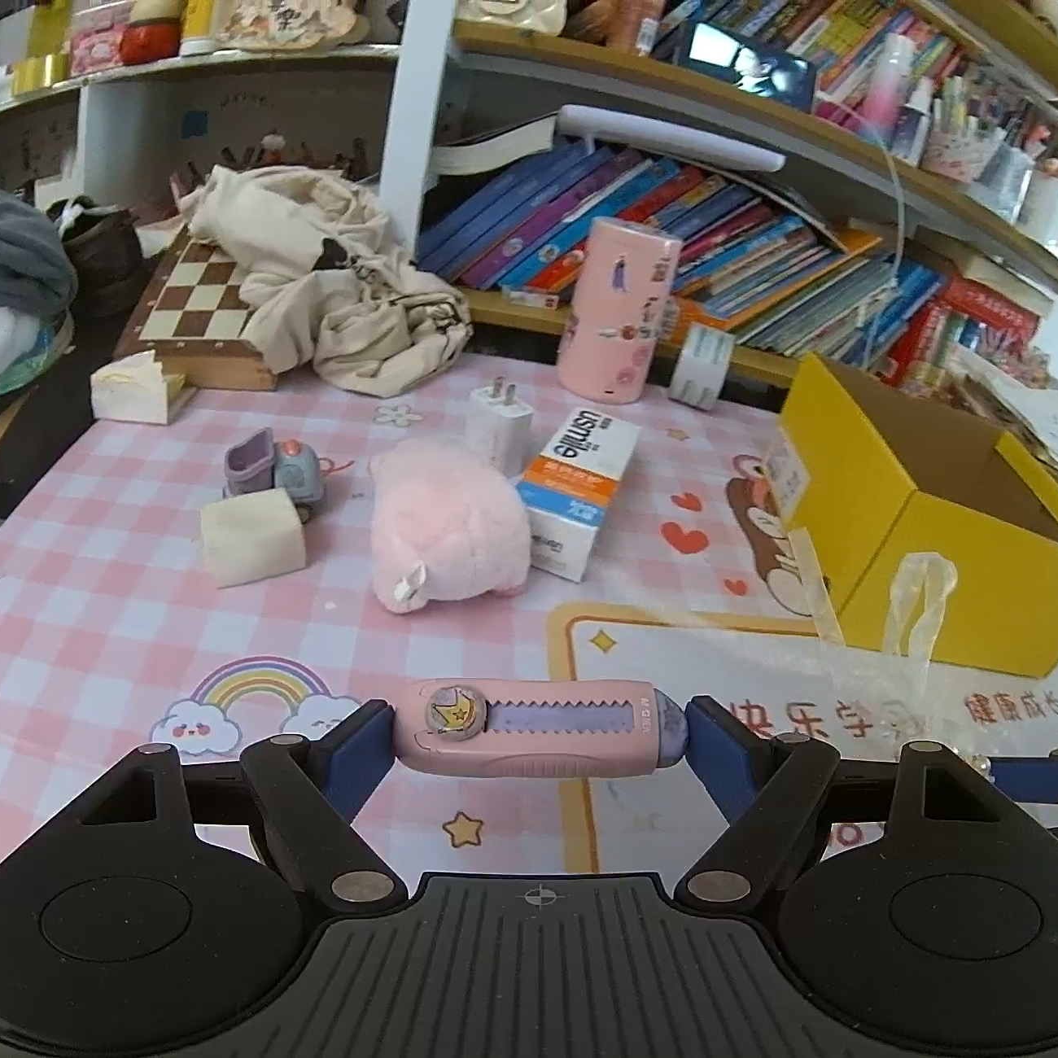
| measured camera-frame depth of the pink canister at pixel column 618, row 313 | 49.9 centimeters. |
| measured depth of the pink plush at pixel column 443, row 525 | 27.1 centimeters. |
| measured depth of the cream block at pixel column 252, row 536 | 29.0 centimeters. |
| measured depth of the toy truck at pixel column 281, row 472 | 32.4 centimeters. |
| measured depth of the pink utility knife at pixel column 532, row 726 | 14.1 centimeters. |
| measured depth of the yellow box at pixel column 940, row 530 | 29.5 centimeters. |
